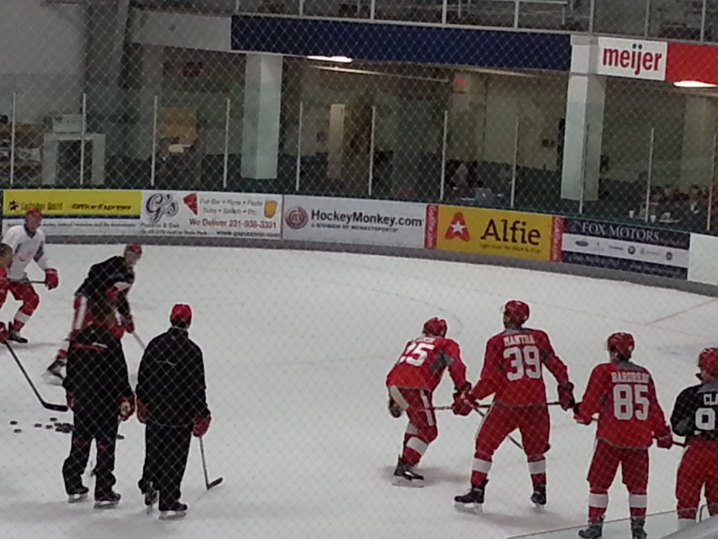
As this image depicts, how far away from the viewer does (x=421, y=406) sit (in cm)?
1391

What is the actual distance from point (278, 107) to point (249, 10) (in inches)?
60.9

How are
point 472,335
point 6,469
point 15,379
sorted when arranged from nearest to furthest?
point 6,469 < point 15,379 < point 472,335

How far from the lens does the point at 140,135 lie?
28685 millimetres

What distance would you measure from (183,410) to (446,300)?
12050 millimetres

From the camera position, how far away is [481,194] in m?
29.9

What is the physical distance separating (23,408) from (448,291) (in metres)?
9.72

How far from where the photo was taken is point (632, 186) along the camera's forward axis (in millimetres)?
28659

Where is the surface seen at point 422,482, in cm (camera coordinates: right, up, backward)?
(35, -116, -1385)

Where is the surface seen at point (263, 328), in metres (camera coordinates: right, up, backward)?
(-0.79, -0.48, -20.78)

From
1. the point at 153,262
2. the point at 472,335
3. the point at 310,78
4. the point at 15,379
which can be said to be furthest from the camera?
the point at 310,78

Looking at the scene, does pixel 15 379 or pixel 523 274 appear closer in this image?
pixel 15 379

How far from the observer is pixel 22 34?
98.4ft

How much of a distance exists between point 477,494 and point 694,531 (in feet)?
22.3

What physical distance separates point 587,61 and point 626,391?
1798 centimetres

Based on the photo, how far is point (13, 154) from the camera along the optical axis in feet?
88.9

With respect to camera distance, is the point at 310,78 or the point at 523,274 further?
the point at 310,78

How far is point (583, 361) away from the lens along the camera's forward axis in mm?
19878

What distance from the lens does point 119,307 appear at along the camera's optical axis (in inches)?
662

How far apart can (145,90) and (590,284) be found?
635cm

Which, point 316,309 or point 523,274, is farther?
point 523,274

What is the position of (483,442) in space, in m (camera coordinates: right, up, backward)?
(0.64, -0.89, -13.06)

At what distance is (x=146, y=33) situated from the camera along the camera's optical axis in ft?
106
